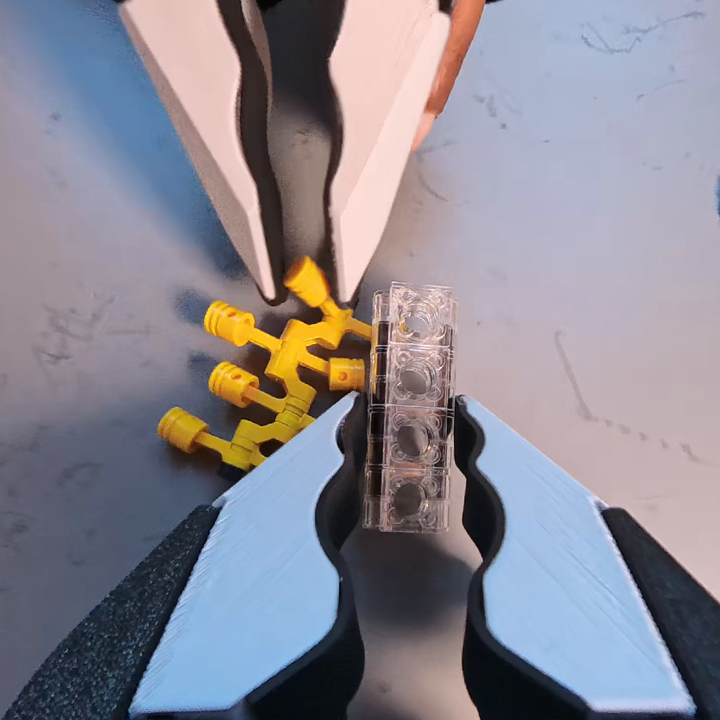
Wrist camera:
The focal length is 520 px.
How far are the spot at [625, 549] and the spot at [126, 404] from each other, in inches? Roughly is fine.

5

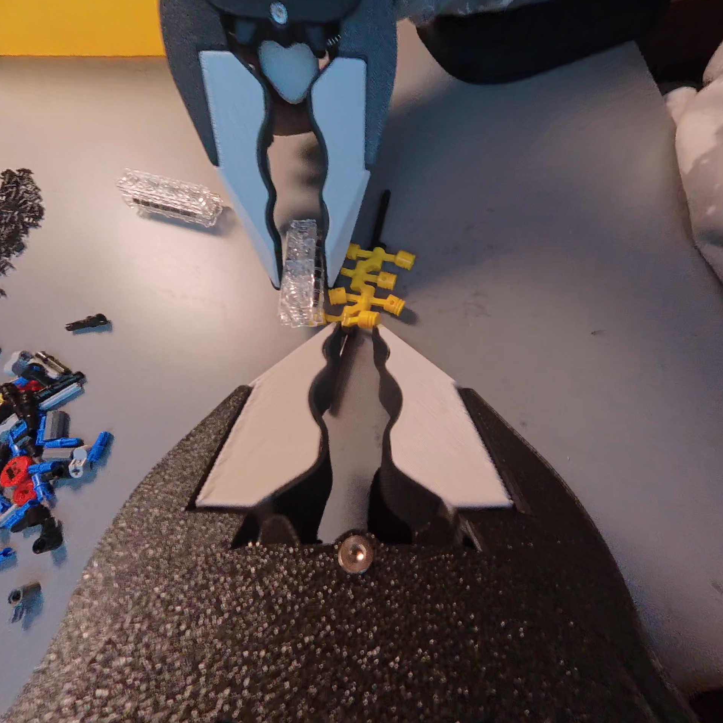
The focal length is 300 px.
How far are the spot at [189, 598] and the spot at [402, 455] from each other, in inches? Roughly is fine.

2

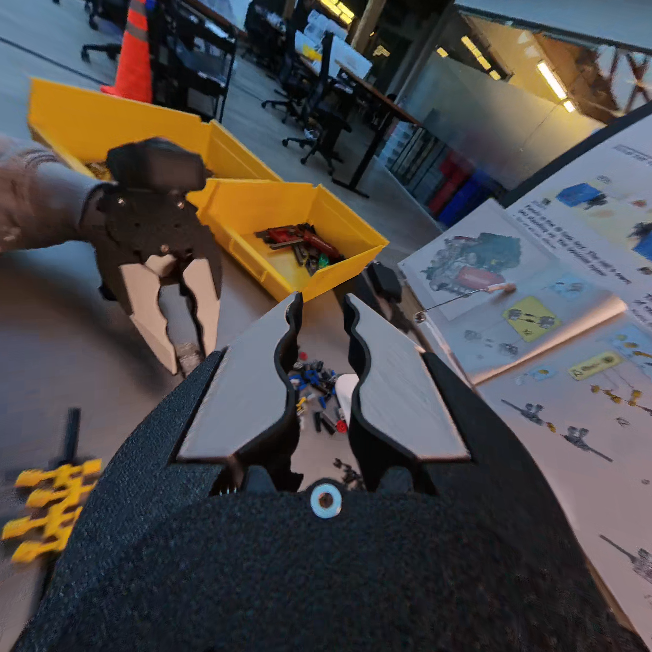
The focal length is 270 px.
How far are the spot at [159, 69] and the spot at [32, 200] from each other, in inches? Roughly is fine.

105

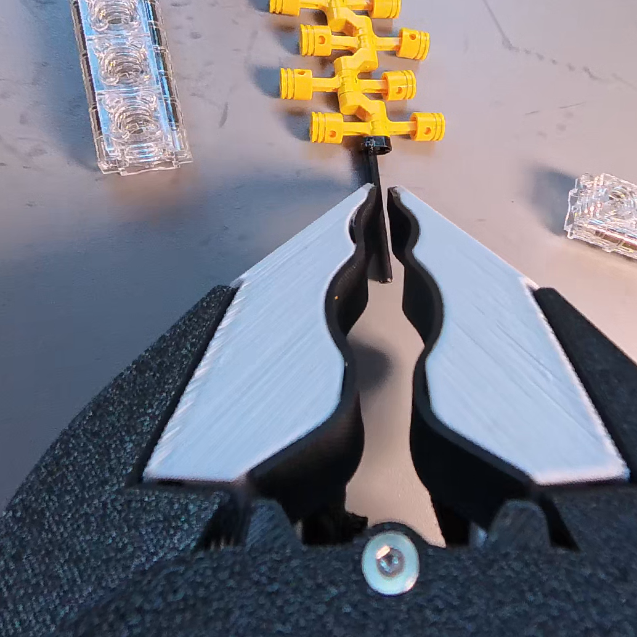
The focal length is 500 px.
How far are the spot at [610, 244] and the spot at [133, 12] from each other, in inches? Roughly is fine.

7

